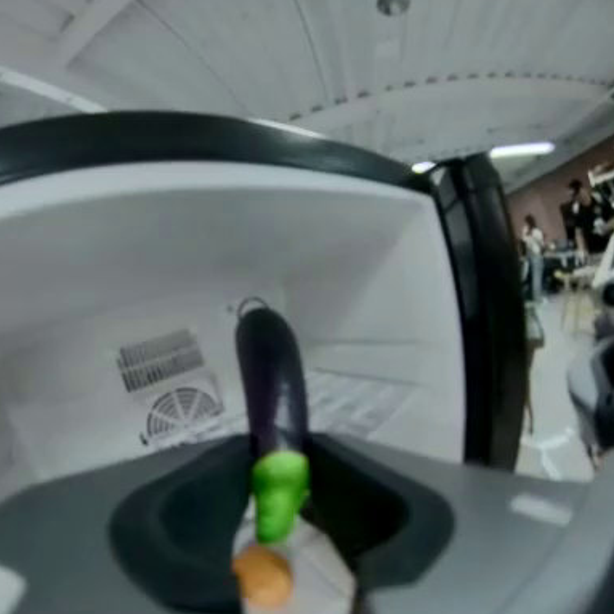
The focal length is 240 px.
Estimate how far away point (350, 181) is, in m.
0.109
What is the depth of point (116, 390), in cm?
21.2
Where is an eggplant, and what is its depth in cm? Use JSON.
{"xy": [279, 436], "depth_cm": 9.8}
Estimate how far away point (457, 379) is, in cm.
16.9
